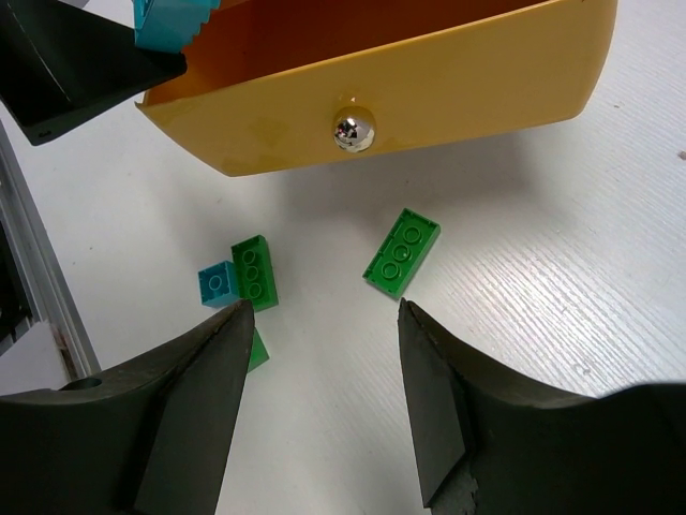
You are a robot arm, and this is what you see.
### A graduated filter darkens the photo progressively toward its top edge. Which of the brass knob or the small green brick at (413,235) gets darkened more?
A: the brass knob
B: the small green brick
A: the brass knob

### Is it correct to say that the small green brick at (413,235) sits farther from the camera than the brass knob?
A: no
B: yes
B: yes

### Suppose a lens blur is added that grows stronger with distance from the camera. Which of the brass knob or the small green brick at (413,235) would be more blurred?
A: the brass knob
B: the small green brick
B: the small green brick

